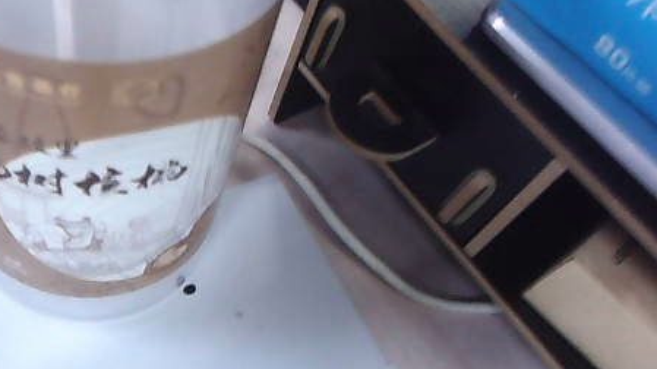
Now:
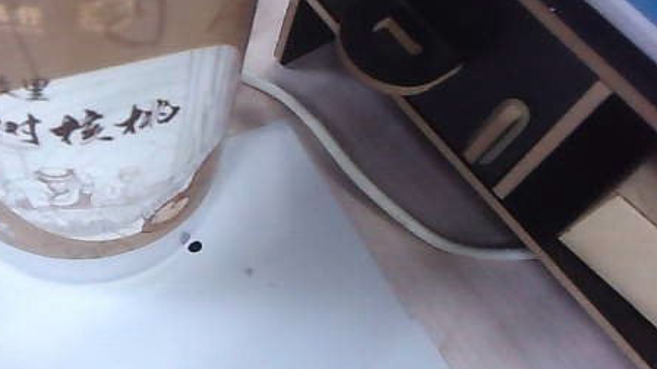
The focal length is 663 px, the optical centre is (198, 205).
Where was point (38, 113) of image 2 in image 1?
[65, 169]
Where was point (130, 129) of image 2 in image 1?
[143, 185]
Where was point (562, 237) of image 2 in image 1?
[524, 295]
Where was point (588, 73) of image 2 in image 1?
[546, 152]
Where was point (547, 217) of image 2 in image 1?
[512, 276]
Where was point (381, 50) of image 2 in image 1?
[366, 120]
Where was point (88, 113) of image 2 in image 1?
[109, 170]
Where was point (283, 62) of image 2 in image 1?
[275, 121]
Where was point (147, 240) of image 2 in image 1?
[147, 282]
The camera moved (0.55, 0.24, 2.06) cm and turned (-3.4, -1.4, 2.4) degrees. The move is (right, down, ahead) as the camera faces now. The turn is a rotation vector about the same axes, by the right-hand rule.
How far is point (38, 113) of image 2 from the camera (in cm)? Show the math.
Same point in image 1: (65, 169)
Lens distortion: small
Without the rotation = (65, 169) rotated by (3.4, 1.4, -2.4) degrees = (79, 135)
Shift in x = 79 - 38 = 41 px
Pixels from centre = 79 - 198 = -119 px
Depth = (focal length · move right - pixels from centre · move ahead) / shift = (663 · 0.55 - (-119) · 2.06) / 41 = (364.65 - (-245.14)) / 41 = 609.79 / 41 = 14.9 cm
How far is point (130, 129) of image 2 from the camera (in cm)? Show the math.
Same point in image 1: (143, 185)
Lens distortion: small
Without the rotation = (143, 185) rotated by (3.4, 1.4, -2.4) degrees = (158, 148)
Shift in x = 158 - 130 = 28 px
Pixels from centre = 158 - 198 = -40 px
Depth = (focal length · move right - pixels from centre · move ahead) / shift = (663 · 0.55 - (-40) · 2.06) / 28 = (364.65 - (-82.4)) / 28 = 447.05 / 28 = 16.0 cm
